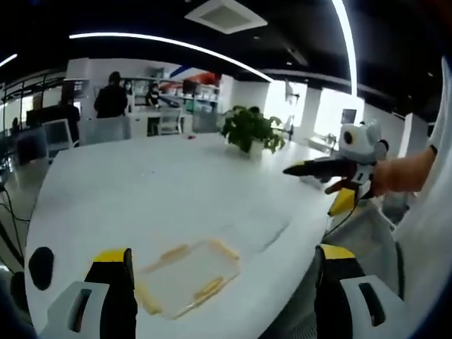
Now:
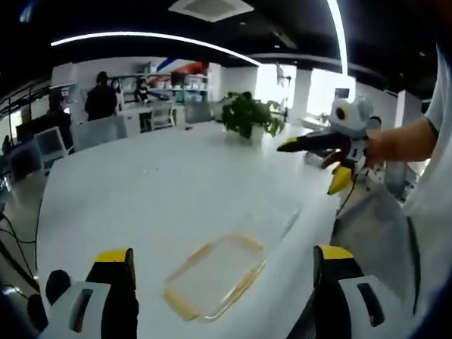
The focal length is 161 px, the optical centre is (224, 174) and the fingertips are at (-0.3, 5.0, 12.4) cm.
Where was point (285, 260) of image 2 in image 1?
[261, 272]
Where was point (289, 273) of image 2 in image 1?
[263, 285]
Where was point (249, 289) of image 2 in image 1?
[216, 295]
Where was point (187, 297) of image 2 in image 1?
[154, 292]
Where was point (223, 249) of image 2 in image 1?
[200, 253]
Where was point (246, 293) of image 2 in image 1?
[212, 298]
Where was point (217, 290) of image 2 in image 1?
[184, 292]
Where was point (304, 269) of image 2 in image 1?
[281, 282]
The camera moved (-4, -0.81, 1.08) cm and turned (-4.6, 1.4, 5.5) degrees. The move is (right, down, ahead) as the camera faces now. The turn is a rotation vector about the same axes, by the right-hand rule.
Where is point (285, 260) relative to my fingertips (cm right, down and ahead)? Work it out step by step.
Same point in image 1: (261, 272)
Lens distortion: too large to triangulate
Depth ≈ 27.0 cm
Right of the camera ≈ 12.3 cm
Down from the camera ≈ 17.1 cm
From the fingertips = (right, down, depth) − fingertips = (12.3, 17.1, 27.0) − (-0.3, 5.0, 12.4) = (12.6, 12.1, 14.6) cm
Between the fingers? no
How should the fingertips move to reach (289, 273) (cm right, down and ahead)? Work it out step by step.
Same point in image 1: (263, 285)
Lens distortion: too large to triangulate
Depth ≈ 24.3 cm
Right of the camera ≈ 12.3 cm
Down from the camera ≈ 18.6 cm
From the fingertips = (right, down, depth) − fingertips = (12.3, 18.6, 24.3) − (-0.3, 5.0, 12.4) = (12.6, 13.6, 11.9) cm
Between the fingers? no
